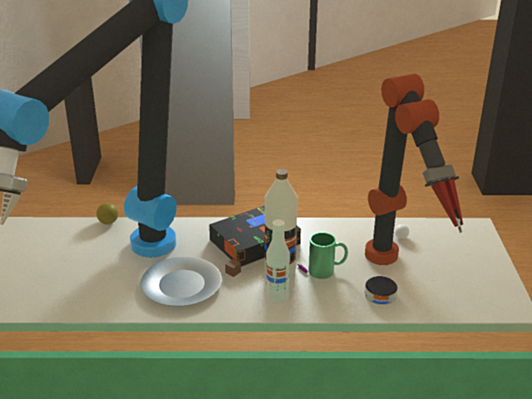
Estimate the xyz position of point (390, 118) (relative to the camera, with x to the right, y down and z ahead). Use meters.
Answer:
(0.316, -0.206, 1.841)

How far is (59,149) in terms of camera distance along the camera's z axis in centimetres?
408.8

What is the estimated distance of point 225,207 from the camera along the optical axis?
11.672 feet

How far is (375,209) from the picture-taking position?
1.99 m

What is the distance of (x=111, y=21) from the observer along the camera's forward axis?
1742mm

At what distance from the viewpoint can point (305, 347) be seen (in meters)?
2.70

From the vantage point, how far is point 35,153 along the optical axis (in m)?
4.04

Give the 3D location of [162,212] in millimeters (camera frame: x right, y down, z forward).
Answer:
(-290, 36, 2031)

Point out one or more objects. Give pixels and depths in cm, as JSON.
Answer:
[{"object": "bottle", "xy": [278, 265], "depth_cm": 184.8}, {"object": "can", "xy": [381, 290], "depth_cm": 189.9}]

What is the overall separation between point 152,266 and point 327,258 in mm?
487

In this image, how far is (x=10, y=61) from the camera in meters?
3.77

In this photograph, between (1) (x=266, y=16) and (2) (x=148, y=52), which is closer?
(2) (x=148, y=52)

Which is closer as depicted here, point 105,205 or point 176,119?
point 105,205

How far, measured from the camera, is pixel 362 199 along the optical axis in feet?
11.91

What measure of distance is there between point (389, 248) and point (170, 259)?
61.9 cm

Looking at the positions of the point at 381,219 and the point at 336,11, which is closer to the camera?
the point at 381,219

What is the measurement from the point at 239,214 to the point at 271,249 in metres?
0.36

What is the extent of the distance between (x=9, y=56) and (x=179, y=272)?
2256 millimetres
